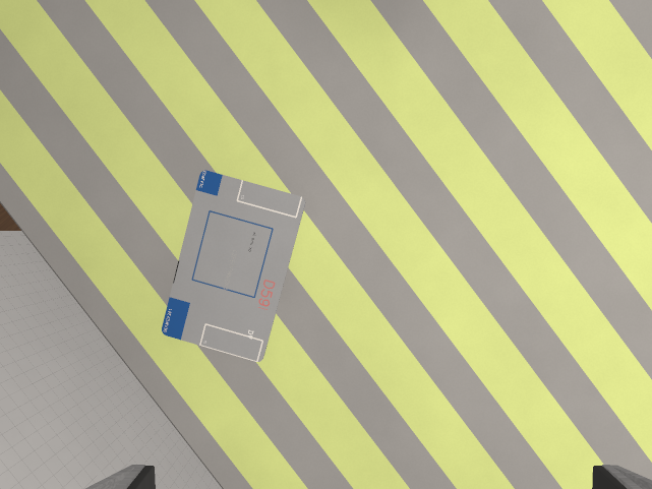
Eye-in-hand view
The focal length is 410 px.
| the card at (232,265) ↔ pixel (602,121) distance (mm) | 189 |
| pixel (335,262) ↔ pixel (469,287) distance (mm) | 66 |
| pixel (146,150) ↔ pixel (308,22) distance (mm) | 100 |
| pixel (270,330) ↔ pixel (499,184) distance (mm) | 133 |
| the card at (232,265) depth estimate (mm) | 202 |
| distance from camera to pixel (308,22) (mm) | 195 |
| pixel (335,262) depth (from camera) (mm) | 200 |
